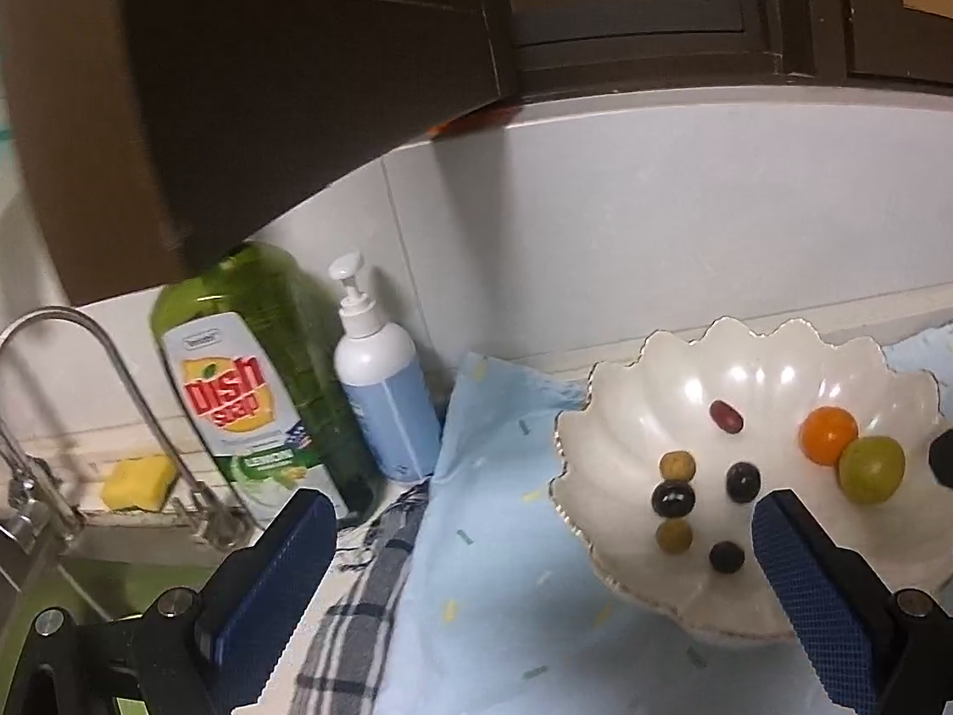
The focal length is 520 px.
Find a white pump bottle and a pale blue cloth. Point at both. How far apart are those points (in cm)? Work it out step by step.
White pump bottle: at (380, 396), depth ≈ 34.2 cm
Pale blue cloth: at (482, 618), depth ≈ 28.3 cm
Offset across the image ≈ 15.0 cm
Depth offset = 34.2 - 28.3 = 5.9 cm
Straight-line distance = √(offset across the image² + depth offset²) = √(15.0² + 5.9²) = 16.1 cm
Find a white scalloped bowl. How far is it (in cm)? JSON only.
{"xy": [576, 449], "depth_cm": 33.2}
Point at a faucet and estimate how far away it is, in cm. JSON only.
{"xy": [130, 380], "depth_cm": 29.8}
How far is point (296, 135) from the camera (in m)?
0.109
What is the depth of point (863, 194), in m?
0.372
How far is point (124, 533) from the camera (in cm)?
38.5
